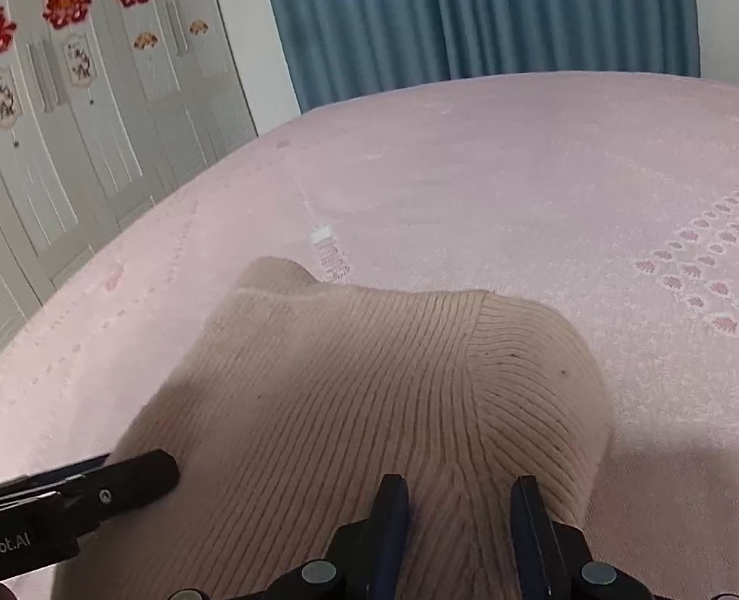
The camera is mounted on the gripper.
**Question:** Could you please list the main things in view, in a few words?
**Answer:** Ribbed garment, bedspread, curtains, cabinet doors, gripper parts

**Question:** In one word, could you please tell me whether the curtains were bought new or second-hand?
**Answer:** Unknown

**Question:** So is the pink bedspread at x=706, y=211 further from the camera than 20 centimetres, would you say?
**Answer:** Yes

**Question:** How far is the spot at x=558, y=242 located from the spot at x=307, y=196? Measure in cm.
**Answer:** 35.6 centimetres

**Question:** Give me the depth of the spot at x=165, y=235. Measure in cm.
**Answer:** 69.9 centimetres

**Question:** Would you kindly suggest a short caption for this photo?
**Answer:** Gripper over a beige knit on a pink bed

